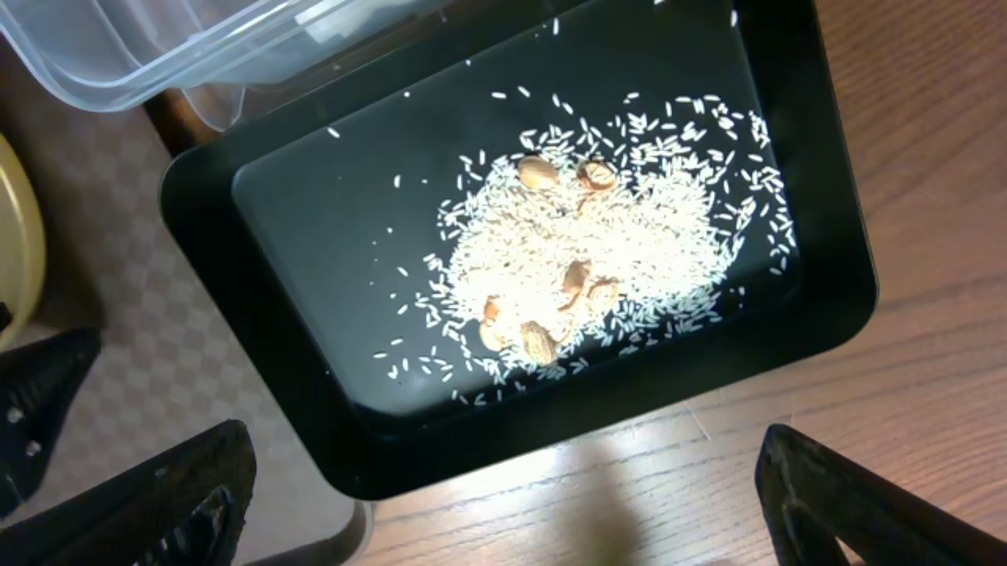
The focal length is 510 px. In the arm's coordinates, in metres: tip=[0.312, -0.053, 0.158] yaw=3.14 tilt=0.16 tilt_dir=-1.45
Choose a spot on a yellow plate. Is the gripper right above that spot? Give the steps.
Yellow plate: pixel (22, 236)
Spot straight below the gripper: (506, 262)
Gap right in the image ≈ -0.239 m
Gap up in the image ≈ 0.013 m
Image right, in the arm's axes = (cos(yaw), sin(yaw)) = (cos(3.14), sin(3.14)) = (-1.000, 0.002)
Image up, in the arm's axes = (-sin(yaw), cos(yaw)) = (-0.002, -1.000)
Move = gap right * image right + gap up * image up = -0.239 * (-1.000, 0.002) + 0.013 * (-0.002, -1.000) = (0.239, -0.013) m
Target = tip + move = (0.312, -0.053) + (0.239, -0.013) = (0.551, -0.066) m
Length of the move = sqrt(0.239^2 + (-0.013)^2) = 0.239 m
Lined up (within 0.02 m)? 0.239 >= 0.02, so no
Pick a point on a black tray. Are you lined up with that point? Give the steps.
Black tray: pixel (389, 439)
Spot straight below the gripper: (506, 262)
Gap right in the image ≈ -0.066 m
Gap up in the image ≈ -0.106 m
Image right, in the arm's axes = (cos(yaw), sin(yaw)) = (cos(3.14), sin(3.14)) = (-1.000, 0.002)
Image up, in the arm's axes = (-sin(yaw), cos(yaw)) = (-0.002, -1.000)
Move = gap right * image right + gap up * image up = -0.066 * (-1.000, 0.002) + (-0.106) * (-0.002, -1.000) = (0.066, 0.106) m
Target = tip + move = (0.312, -0.053) + (0.066, 0.106) = (0.378, 0.053) m
Length of the move = sqrt(0.066^2 + 0.106^2) = 0.125 m
Lined up (within 0.02 m)? 0.125 >= 0.02, so no
